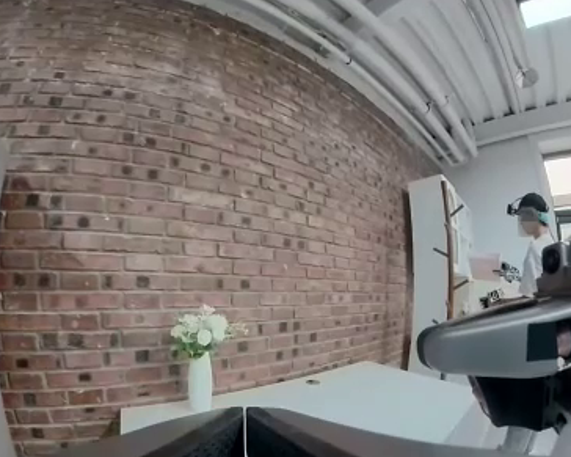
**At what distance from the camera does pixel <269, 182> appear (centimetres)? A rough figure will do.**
about 99 cm

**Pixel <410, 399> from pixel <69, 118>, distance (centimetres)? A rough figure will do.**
about 152 cm

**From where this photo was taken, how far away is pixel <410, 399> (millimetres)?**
about 691 mm

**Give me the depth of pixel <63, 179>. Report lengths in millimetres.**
about 532 mm

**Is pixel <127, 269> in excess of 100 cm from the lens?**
no

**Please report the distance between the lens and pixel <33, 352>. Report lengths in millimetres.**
about 362 mm

